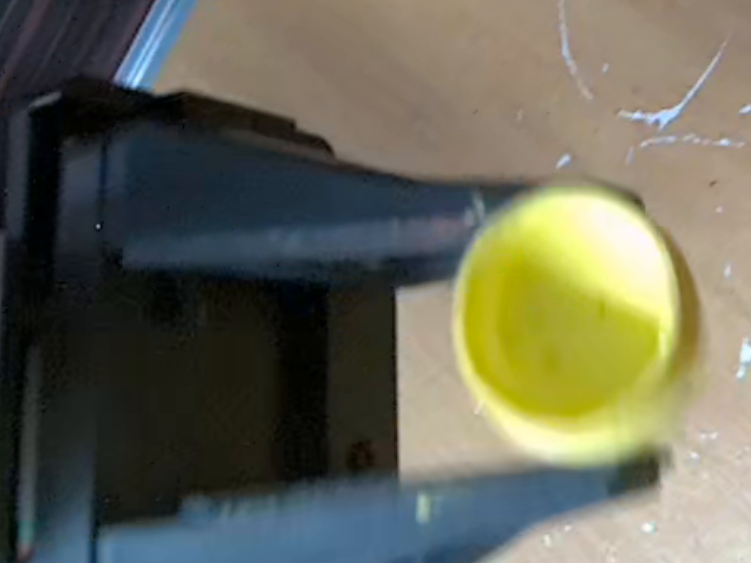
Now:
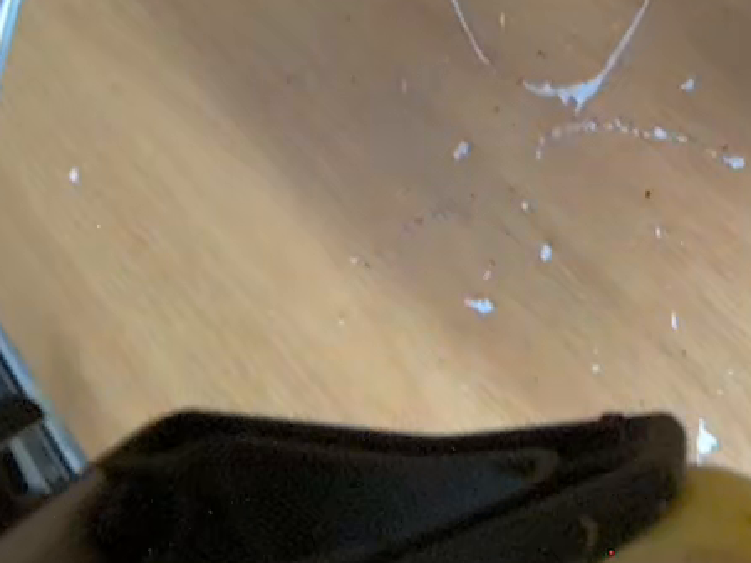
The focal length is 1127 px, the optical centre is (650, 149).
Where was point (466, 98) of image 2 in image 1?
[573, 122]
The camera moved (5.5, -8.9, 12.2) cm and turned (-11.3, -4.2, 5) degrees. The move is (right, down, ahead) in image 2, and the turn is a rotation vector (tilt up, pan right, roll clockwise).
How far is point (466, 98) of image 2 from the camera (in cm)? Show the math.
Same point in image 1: (573, 122)
Lens distortion: small
With the camera's turn undone = (573, 122) rotated by (11.3, 4.2, -5) degrees = (643, -100)
Disparity in y = -100 - 98 = -198 px
Pixels from centre = -100 - 149 = -249 px
Depth = (focal length * move down - pixels from centre * move ahead) / disparity = (1127 * (-8.9) - (-249) * 12.2) / (-198) = (-10030.3 - (-3037.8)) / (-198) = -6992.5 / (-198) = 35.3 cm
